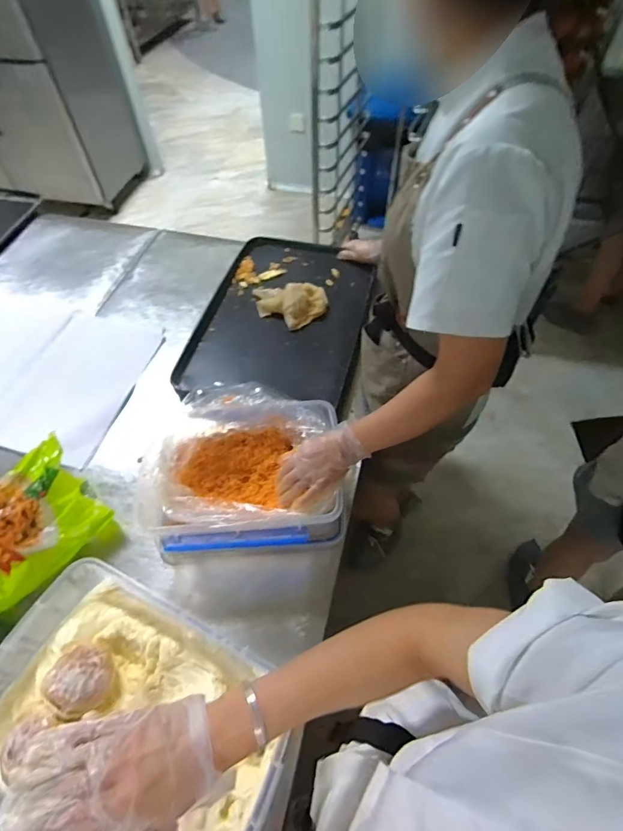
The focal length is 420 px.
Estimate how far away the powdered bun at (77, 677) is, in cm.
58.9
